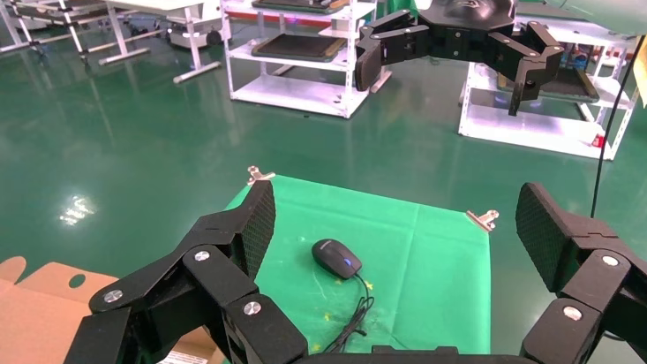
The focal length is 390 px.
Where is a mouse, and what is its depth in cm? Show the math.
Pixel: (334, 255)
Edges: (316, 242), (355, 273)
Span in pixels = √((355 - 316)² + (273 - 242)²) = 50 px
Actual span ≈ 9.9 cm
Distance from the camera = focal length × actual span / span in pixels = 390 × 9.9 / 50 = 77.2 cm
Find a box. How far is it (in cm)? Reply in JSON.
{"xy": [42, 304], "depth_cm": 61.4}
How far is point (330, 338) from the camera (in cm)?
61.5
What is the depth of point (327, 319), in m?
0.64
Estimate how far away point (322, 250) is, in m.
0.74
